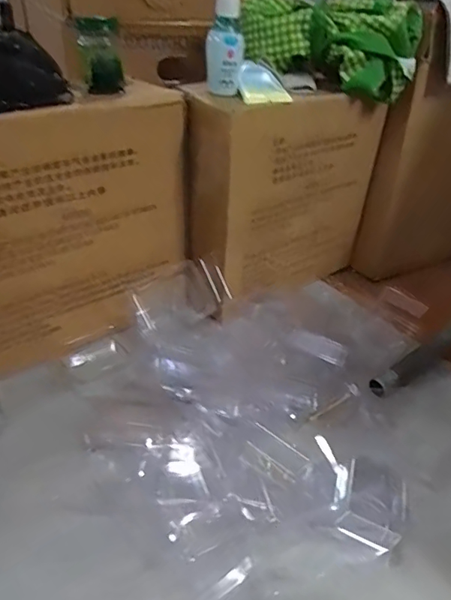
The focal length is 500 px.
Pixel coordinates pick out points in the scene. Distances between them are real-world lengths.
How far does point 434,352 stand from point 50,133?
50.0 centimetres

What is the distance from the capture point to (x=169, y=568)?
392mm

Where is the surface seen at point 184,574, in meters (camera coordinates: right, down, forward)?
(-0.033, 0.218, 0.388)

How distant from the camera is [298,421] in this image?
51.6 cm

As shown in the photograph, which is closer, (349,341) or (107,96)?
(107,96)

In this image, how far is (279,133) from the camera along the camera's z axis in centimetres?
57.4

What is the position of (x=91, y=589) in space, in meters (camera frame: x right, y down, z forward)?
(-0.102, 0.221, 0.376)

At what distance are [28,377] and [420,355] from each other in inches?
18.56

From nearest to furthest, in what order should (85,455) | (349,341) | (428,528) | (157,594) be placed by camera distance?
(157,594) → (428,528) → (85,455) → (349,341)

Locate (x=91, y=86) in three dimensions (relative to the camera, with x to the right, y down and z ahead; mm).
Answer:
(-138, -220, 534)

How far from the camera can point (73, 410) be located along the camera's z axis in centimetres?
52.2

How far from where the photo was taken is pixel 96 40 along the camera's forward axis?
0.52m

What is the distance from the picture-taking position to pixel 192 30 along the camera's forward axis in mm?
733

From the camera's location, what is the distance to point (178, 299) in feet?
2.24

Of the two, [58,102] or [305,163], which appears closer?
[58,102]

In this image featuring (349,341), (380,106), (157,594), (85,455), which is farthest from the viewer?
(380,106)

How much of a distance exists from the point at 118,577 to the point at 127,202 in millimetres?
376

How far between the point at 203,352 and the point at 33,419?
7.83 inches

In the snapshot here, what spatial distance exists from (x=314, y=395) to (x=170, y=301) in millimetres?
245

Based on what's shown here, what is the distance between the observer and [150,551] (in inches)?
15.78

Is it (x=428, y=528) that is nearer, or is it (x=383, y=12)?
(x=428, y=528)

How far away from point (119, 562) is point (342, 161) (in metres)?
0.54

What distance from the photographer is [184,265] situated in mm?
652
